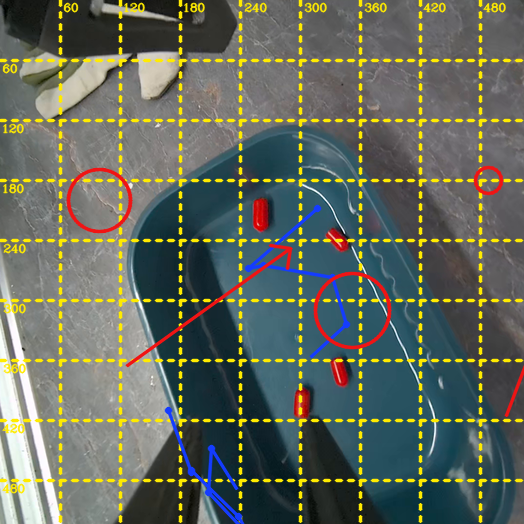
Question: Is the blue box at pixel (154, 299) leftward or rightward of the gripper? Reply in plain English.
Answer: For the blue box at pixel (154, 299), it's left.

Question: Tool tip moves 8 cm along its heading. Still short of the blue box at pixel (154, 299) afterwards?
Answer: Yes

